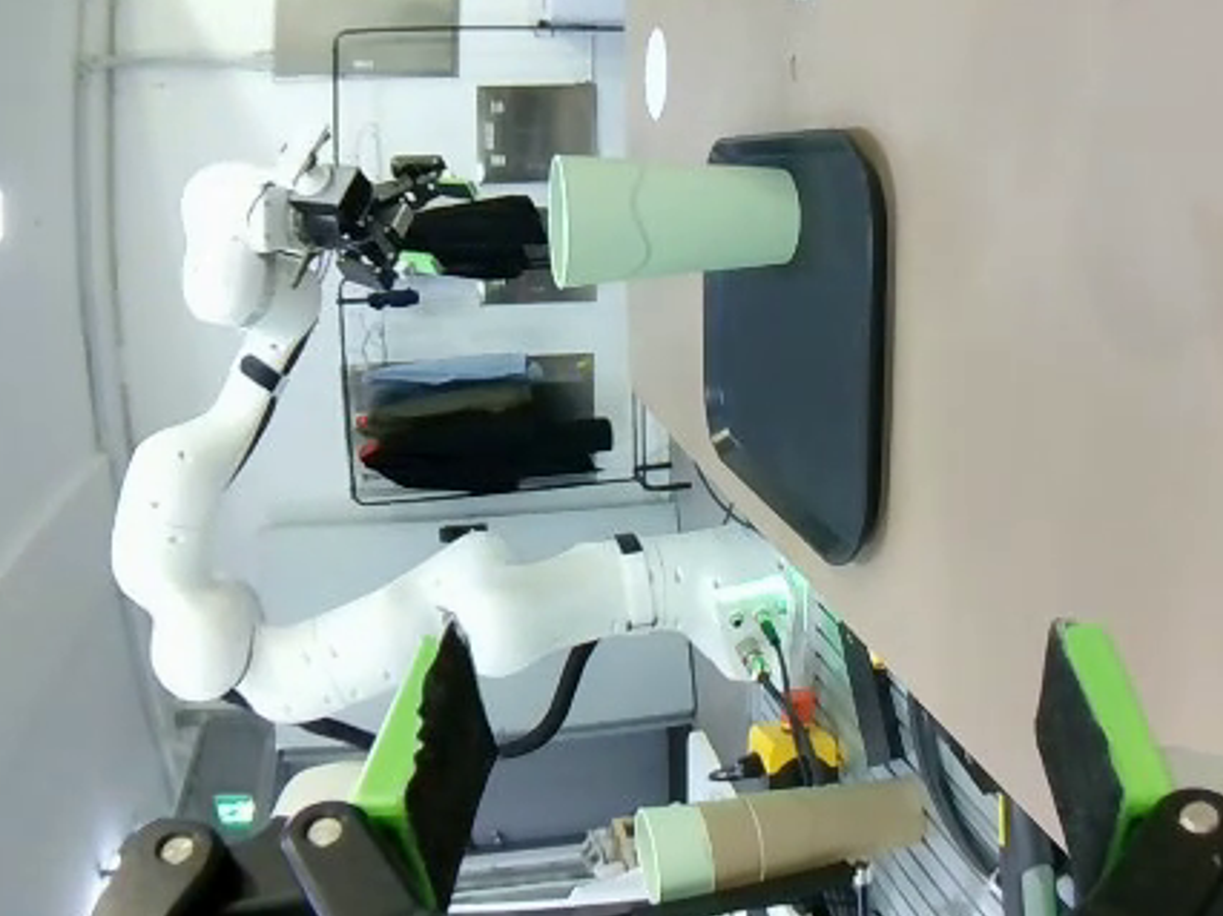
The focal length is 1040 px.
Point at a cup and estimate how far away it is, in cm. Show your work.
Pixel: (673, 216)
Edge pixels: (546, 221), (799, 221)
Size in the image = 799 − 546 = 253 px
True size ≈ 16.5 cm
Depth = focal length × true size / size in the image = 1040 × 16.5 / 253 = 67.8 cm
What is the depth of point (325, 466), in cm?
434.6
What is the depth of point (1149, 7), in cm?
34.1
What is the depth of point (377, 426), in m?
4.265
